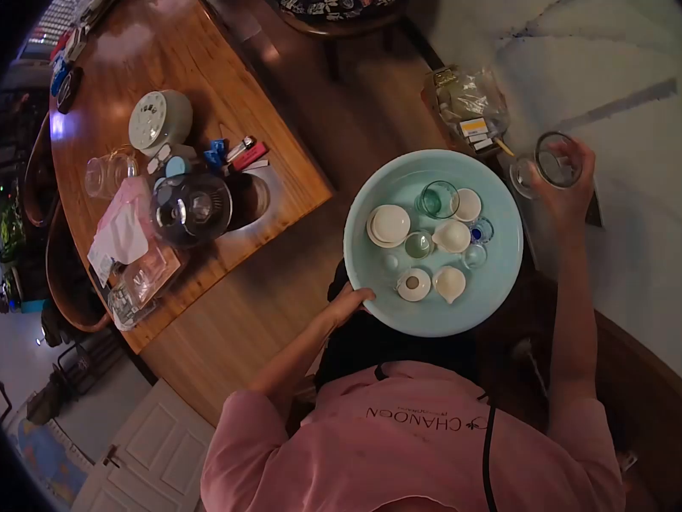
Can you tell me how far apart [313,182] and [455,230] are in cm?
38.3

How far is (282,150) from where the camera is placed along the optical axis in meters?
0.42

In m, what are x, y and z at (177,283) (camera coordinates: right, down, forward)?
(-0.368, 0.062, 0.504)

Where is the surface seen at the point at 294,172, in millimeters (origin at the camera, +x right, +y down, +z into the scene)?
(-82, -142, 431)

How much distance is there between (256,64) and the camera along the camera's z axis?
1.09 m

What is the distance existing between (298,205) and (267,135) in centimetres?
14.1

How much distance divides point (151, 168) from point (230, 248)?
0.23 metres

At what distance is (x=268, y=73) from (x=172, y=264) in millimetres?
1186

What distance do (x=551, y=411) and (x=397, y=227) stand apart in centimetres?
47.8

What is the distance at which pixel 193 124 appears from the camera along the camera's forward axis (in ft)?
1.41

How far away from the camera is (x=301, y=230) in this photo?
1.28 m

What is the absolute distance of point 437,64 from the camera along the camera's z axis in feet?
2.96

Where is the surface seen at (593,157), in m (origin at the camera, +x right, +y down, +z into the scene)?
(0.304, -0.122, 0.189)

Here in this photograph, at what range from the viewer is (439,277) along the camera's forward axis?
0.57 m

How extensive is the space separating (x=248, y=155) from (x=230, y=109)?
110mm

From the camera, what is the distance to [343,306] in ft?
1.63

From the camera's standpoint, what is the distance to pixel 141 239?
37.0 cm

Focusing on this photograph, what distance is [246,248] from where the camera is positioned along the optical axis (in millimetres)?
477
